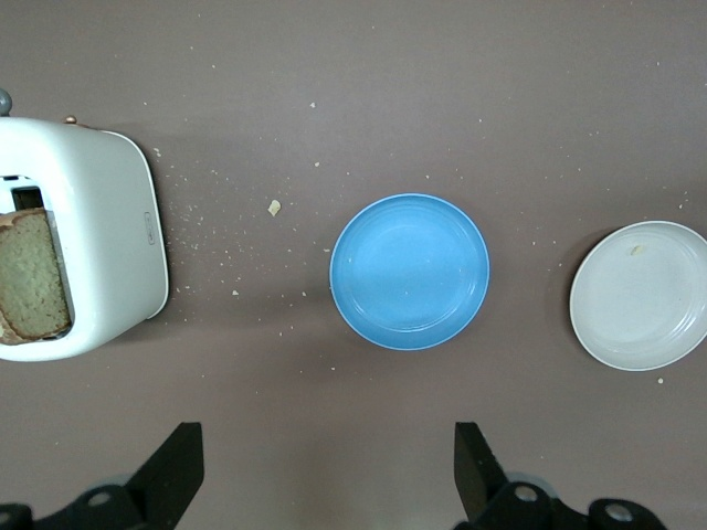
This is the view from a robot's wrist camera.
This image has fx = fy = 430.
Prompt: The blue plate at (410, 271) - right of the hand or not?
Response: yes

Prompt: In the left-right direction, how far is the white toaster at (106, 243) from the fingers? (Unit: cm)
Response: 23.2 to the left

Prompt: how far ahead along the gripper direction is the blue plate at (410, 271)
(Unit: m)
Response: 0.391

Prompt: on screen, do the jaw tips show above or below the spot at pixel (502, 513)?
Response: above

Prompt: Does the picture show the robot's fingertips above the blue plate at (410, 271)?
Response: no

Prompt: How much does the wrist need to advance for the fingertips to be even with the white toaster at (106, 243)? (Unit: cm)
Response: 25.2

